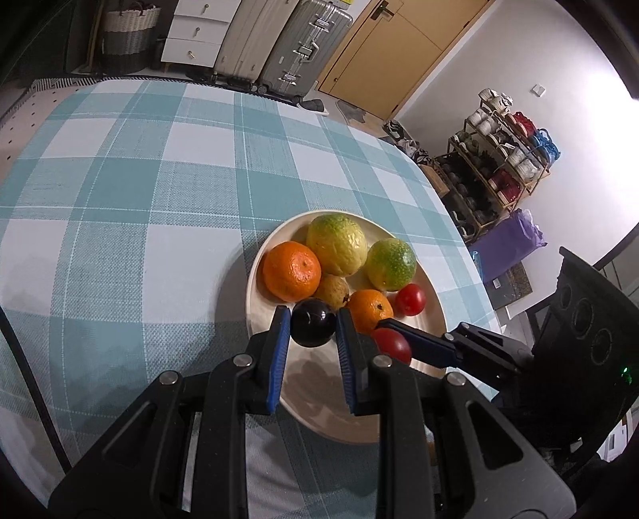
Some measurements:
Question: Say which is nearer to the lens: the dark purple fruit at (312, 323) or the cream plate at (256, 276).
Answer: dark purple fruit

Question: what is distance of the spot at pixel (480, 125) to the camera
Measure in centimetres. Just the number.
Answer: 134.5

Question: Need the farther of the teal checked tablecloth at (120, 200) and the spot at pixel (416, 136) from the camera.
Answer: spot at pixel (416, 136)

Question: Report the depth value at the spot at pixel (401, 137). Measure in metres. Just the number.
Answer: 2.215

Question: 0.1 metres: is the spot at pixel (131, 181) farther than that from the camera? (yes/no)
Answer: Yes.

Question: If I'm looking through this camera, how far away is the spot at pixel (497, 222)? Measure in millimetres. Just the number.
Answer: 1430

